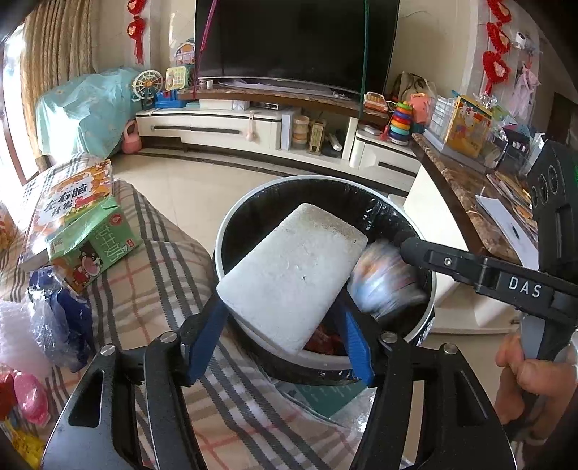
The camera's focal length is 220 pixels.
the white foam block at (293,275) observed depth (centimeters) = 10.4
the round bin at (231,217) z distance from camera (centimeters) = 19.8
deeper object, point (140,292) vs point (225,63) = point (225,63)
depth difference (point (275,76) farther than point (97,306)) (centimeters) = 93.7
